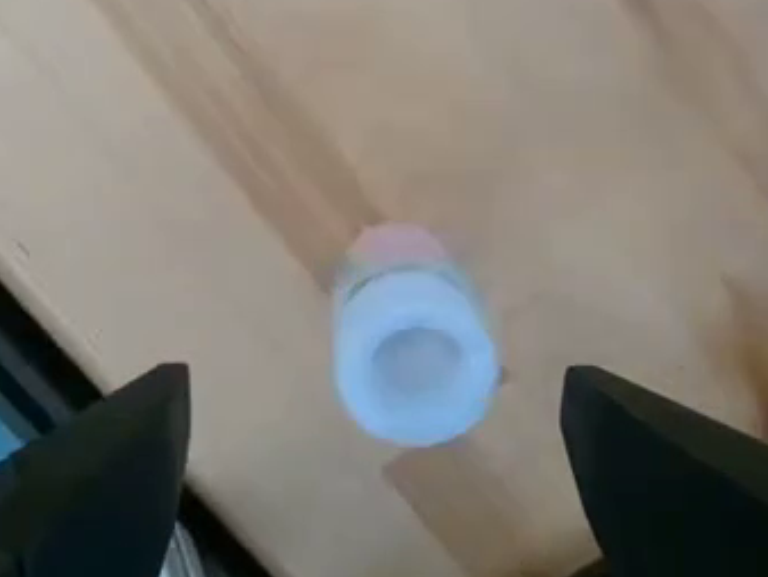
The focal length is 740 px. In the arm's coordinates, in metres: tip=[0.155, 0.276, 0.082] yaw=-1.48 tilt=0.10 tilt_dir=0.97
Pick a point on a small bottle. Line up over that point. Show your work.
Small bottle: at (405, 350)
Going straight down, the gripper lands at: (381, 299)
Error right in the image ≈ 0.005 m
Error up in the image ≈ -0.009 m
Image right, in the arm's axes = (cos(yaw), sin(yaw)) = (cos(-1.48), sin(-1.48)) = (0.091, -0.996)
Image up, in the arm's axes = (-sin(yaw), cos(yaw)) = (0.996, 0.091)
Move = error right × image right + error up × image up = 0.005 × (0.091, -0.996) + (-0.009) × (0.996, 0.091) = (-0.009, -0.006) m
Goal = tip + move = (0.155, 0.276) + (-0.009, -0.006) = (0.146, 0.270) m
Length of the move = √((-0.009)² + (-0.006)²) = 0.011 m
Already lined up (within 0.02 m)? 0.011 < 0.02, so yes
